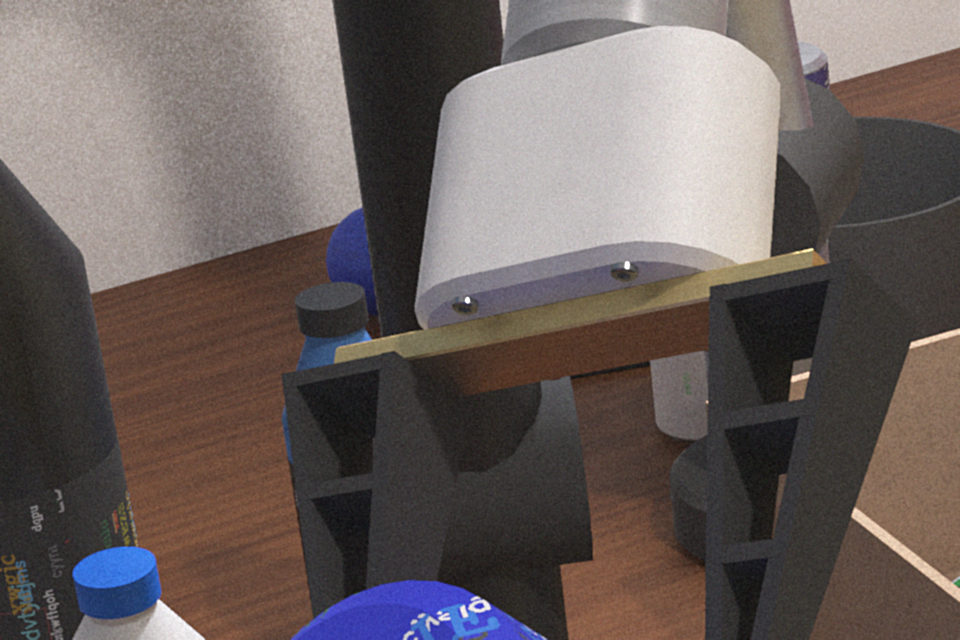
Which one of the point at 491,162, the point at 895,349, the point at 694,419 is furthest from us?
the point at 694,419

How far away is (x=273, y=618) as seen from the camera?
1.205m

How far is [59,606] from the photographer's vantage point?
3.347 feet

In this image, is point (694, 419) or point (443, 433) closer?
point (443, 433)

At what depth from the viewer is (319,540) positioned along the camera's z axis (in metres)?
0.472

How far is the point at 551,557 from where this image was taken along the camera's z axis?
0.869 metres

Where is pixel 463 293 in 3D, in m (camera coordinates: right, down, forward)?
(-0.003, -0.005, 0.466)

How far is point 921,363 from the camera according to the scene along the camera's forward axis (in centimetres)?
112.1

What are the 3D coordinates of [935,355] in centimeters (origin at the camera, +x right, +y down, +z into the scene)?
(20.0, 1.6, 112.2)

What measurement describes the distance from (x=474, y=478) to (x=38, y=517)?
0.231 m

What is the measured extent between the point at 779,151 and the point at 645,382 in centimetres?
31.3

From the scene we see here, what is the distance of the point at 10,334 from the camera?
975 mm

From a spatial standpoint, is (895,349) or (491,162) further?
(491,162)

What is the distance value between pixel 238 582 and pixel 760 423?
840 mm

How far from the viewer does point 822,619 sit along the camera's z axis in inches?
40.64

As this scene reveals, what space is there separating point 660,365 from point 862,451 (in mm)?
880

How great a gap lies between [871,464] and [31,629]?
14.66 inches

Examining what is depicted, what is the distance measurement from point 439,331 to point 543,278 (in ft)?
0.096

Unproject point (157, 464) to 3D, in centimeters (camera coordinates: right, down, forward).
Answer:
(-17.3, 7.7, 137.3)

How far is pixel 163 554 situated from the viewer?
1277 millimetres

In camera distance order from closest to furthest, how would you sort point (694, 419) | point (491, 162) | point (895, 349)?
point (895, 349) → point (491, 162) → point (694, 419)

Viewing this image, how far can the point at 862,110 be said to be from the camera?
176.2cm

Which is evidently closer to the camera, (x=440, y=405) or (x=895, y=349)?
(x=895, y=349)
